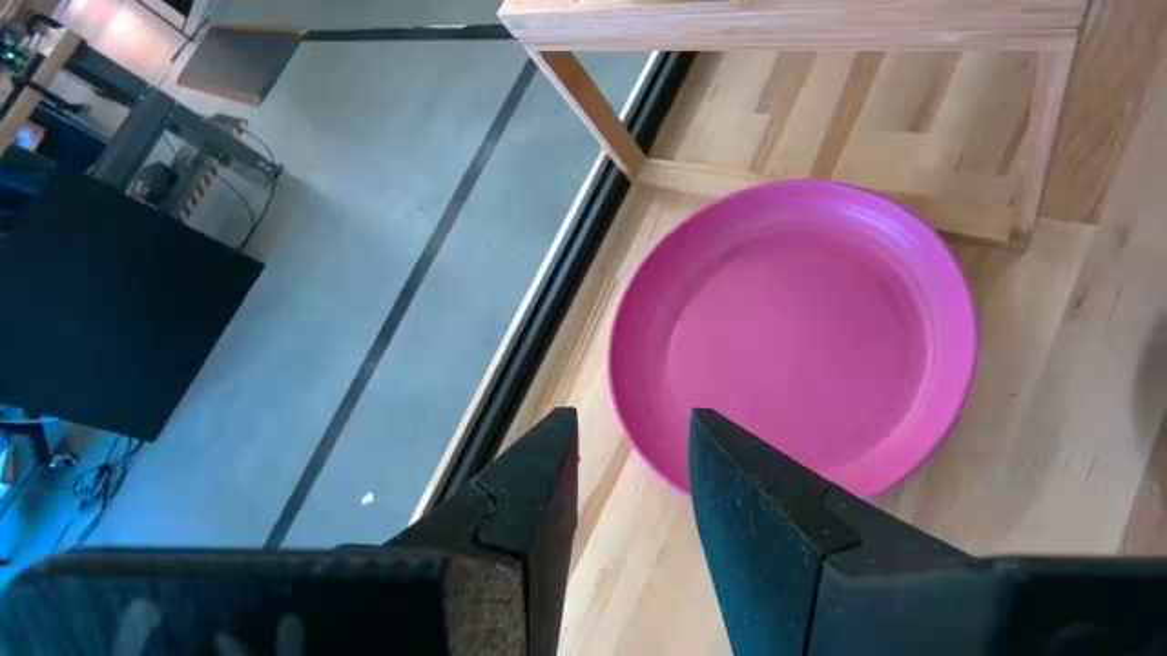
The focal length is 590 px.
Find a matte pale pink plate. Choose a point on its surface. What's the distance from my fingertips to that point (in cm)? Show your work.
Where the fingertips would meet: at (642, 436), depth ~ 11.0 cm
Matte pale pink plate: at (795, 321), depth ~ 34.1 cm
Forward = object depth - fingertip depth = 34.1 - 11.0 = 23.1 cm
Right of the fingertips ~ 11.0 cm
Down from the fingertips ~ -2.6 cm
Straight-line distance = sqrt(forward**2 + right**2 + down**2) = sqrt(23.1**2 + 11.0**2 + (-2.6)**2) = 25.7 cm
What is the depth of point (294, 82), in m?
3.059
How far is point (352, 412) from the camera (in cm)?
188.0
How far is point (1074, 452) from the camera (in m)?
0.259
